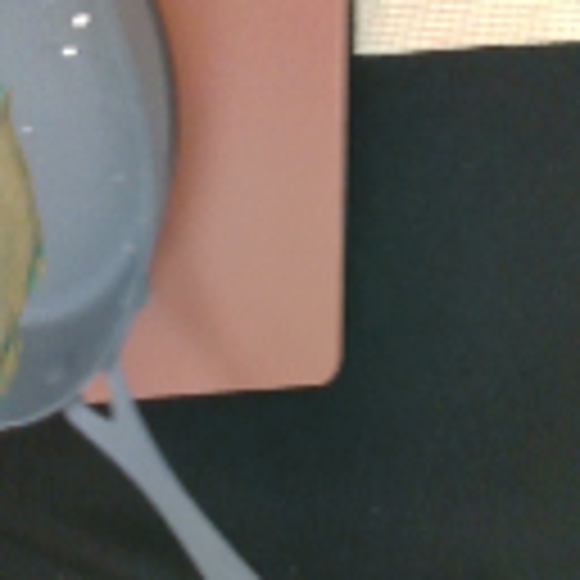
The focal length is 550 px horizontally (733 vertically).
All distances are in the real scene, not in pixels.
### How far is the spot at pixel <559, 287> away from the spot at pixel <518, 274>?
21 millimetres.

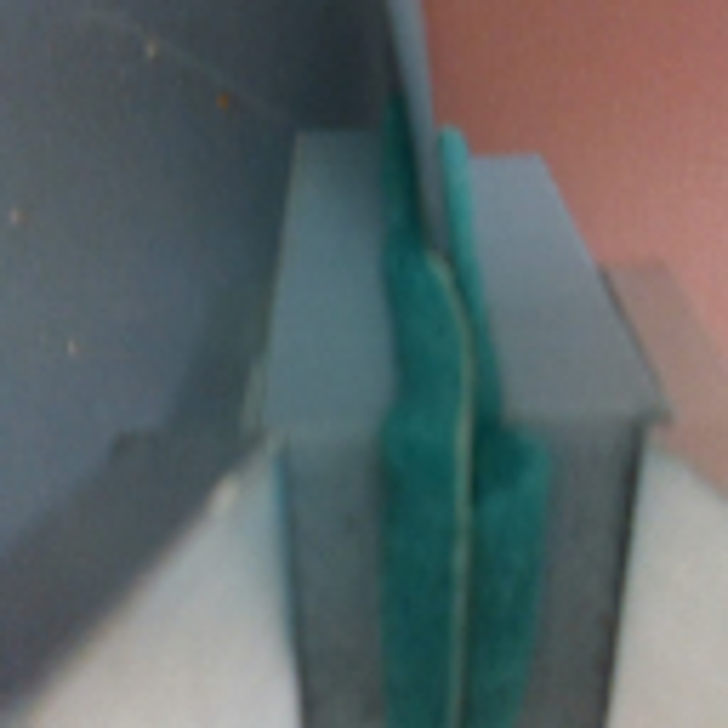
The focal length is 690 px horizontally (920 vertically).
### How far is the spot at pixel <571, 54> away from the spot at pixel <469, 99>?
20 millimetres.

